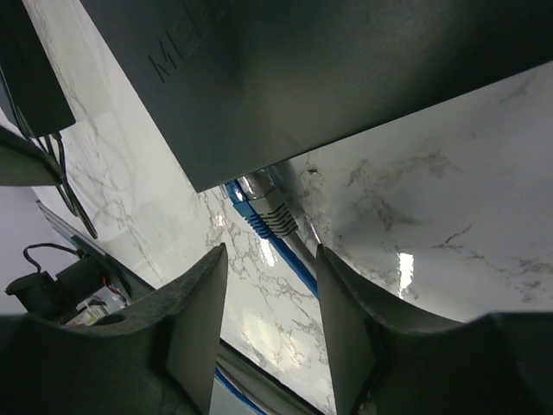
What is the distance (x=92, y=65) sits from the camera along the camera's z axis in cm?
21.7

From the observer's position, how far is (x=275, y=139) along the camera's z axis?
0.104 m

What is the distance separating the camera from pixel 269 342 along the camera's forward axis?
0.271 meters

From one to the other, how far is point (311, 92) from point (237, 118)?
3.3cm

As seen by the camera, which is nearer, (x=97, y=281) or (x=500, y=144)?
(x=500, y=144)

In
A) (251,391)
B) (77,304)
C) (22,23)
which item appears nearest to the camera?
(22,23)

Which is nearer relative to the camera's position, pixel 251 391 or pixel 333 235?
pixel 333 235

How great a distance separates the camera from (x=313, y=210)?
0.491 feet

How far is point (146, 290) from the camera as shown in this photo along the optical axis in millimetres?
465

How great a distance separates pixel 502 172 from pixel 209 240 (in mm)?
188

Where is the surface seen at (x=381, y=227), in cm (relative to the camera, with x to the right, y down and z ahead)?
(4.1, 0.7, 12.9)

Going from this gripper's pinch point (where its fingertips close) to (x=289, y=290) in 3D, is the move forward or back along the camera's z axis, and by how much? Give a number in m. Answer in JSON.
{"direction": "forward", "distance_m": 0.053}

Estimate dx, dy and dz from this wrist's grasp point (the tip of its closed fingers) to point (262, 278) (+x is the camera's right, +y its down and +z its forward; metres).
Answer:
(-0.006, 0.025, 0.069)

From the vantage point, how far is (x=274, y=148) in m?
0.106

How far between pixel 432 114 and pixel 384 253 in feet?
0.198

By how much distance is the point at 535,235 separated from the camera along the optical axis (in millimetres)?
93

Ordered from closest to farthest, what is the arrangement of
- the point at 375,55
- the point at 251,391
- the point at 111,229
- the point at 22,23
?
the point at 375,55
the point at 22,23
the point at 251,391
the point at 111,229

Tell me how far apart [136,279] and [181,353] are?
1.454 ft

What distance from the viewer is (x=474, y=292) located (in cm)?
11.6

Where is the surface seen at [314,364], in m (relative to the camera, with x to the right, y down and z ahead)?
(0.028, 0.109, 0.235)

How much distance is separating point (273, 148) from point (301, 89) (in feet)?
0.078

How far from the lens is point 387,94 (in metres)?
0.073

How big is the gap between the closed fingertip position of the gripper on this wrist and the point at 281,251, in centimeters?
1.5

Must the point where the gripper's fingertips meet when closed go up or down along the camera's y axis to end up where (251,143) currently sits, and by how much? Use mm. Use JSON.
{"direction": "up", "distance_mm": 42}

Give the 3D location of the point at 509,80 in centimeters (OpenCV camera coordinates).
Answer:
(5.5, -3.0, 7.8)

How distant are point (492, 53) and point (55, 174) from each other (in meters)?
0.121
